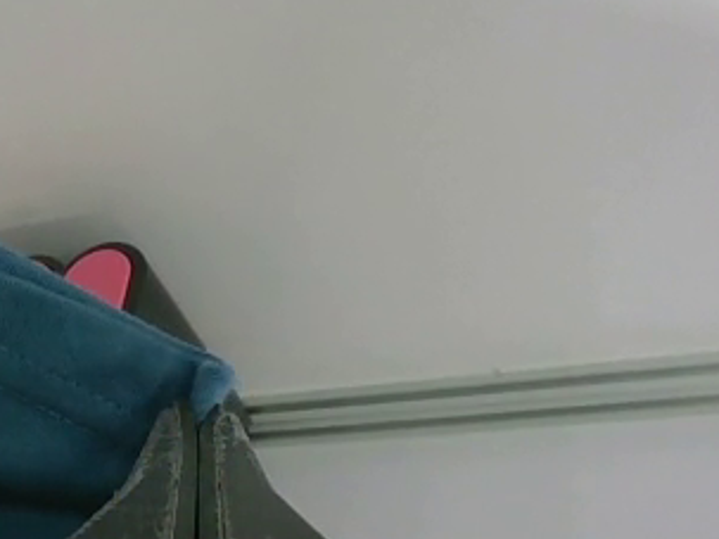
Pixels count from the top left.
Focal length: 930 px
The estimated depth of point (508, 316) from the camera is 0.65 m.
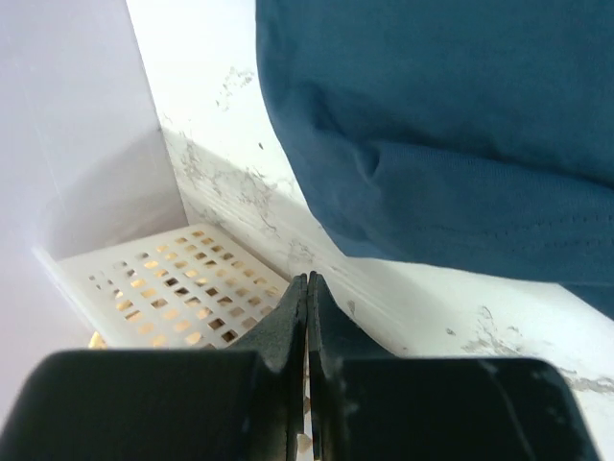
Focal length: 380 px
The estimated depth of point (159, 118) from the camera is 0.25 m.
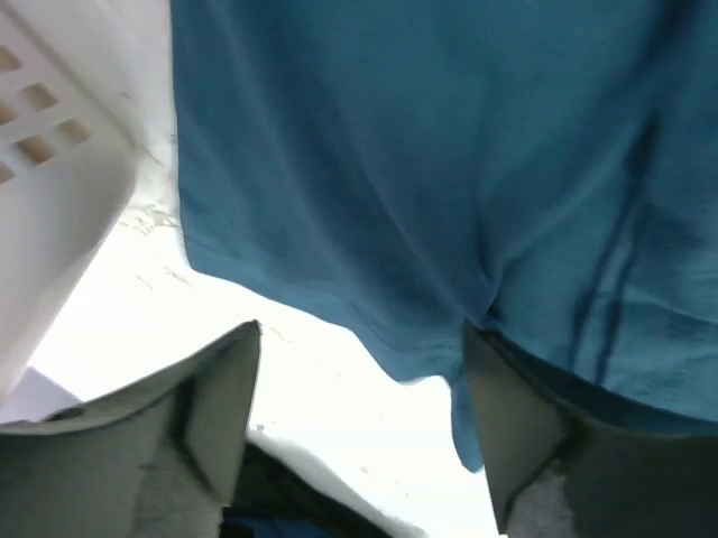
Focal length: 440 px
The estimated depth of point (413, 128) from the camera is 0.11 m.
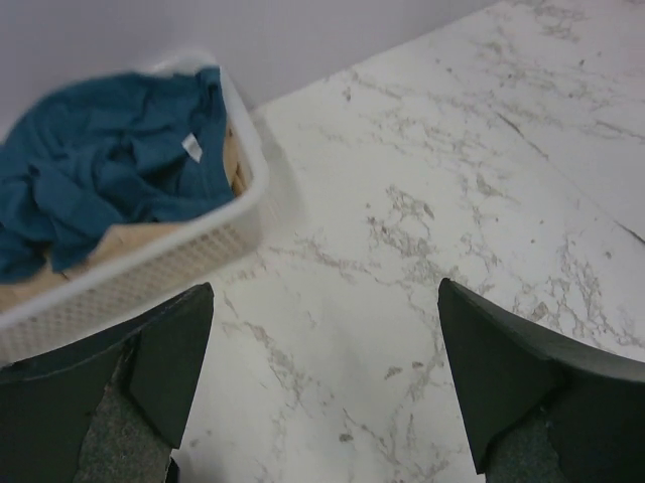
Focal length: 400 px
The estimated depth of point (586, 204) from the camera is 0.36 m.
